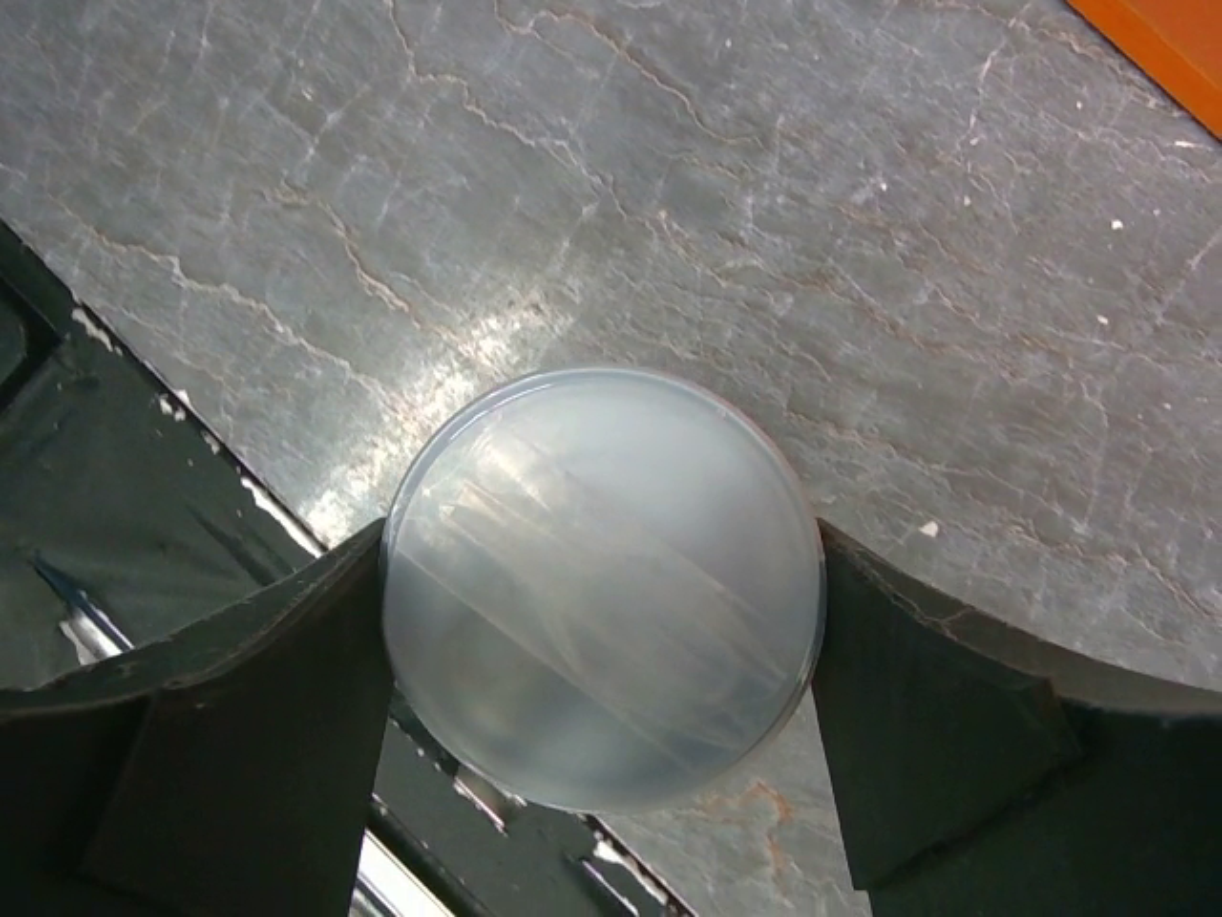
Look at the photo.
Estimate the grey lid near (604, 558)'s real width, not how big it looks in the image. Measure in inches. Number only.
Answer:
2.9
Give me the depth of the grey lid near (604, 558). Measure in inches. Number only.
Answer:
4.8
